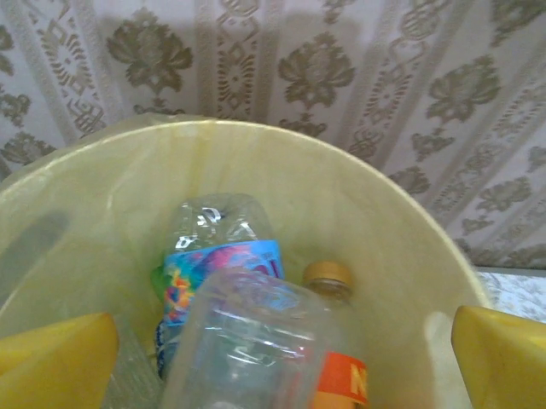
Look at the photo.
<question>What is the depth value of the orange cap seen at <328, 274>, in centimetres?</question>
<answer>25.8</answer>
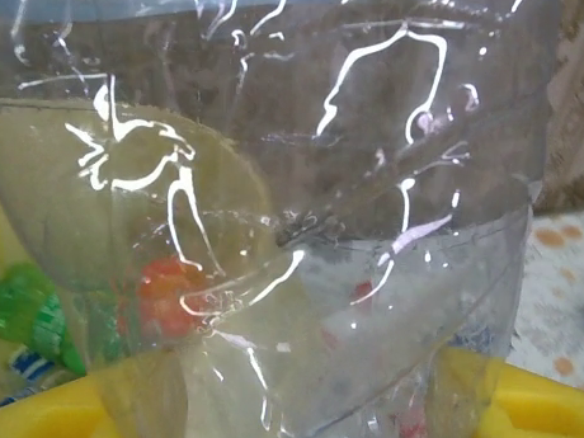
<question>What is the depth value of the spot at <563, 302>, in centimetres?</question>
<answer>61.2</answer>
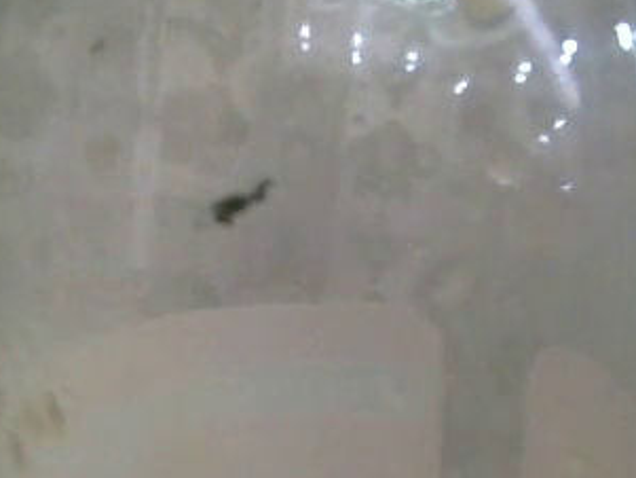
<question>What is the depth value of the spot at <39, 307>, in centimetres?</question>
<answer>6.2</answer>
